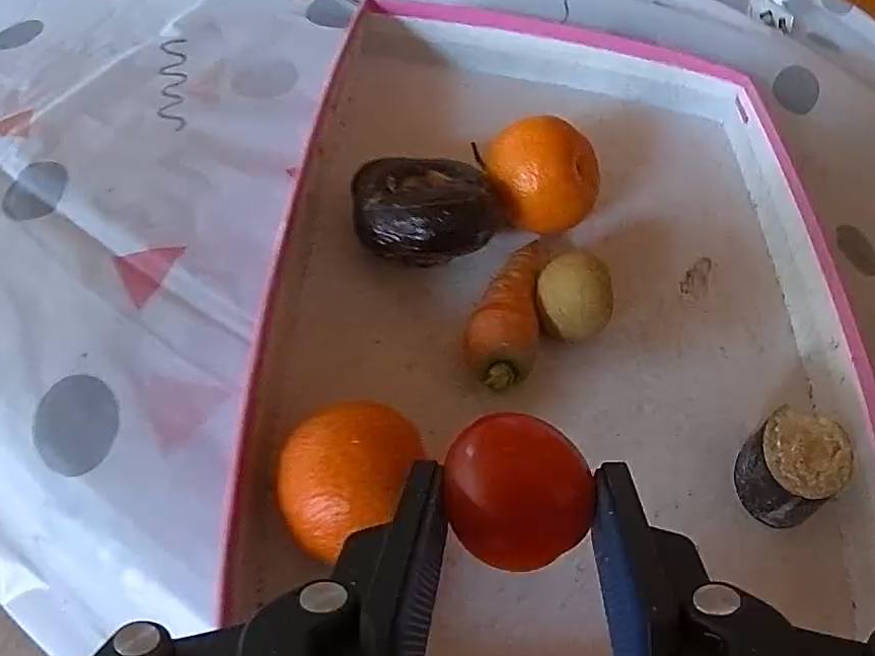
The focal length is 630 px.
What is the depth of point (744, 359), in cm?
21.4
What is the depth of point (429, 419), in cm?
17.4
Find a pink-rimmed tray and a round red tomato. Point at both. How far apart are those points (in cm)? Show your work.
Pink-rimmed tray: at (847, 340), depth ~ 19.7 cm
Round red tomato: at (517, 488), depth ~ 10.3 cm
Difference in the image plane ~ 11.8 cm
Depth difference = 19.7 - 10.3 = 9.4 cm
Distance = sqrt(difference in the image plane**2 + depth difference**2) = sqrt(11.8**2 + 9.4**2) = 15.1 cm
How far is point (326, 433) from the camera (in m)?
0.128
